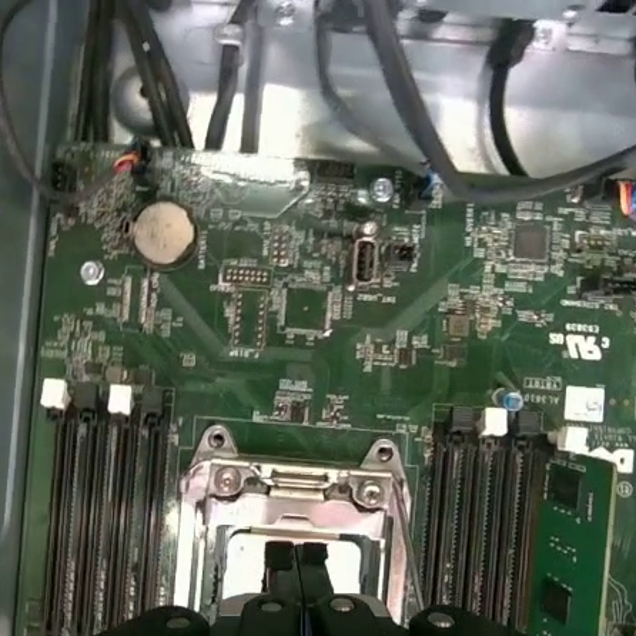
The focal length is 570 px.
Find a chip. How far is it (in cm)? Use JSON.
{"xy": [556, 598], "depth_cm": 16.9}
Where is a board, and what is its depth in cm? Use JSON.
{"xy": [318, 342], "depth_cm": 18.9}
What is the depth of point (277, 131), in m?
0.204
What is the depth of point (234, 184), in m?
0.189
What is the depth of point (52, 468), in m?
0.186
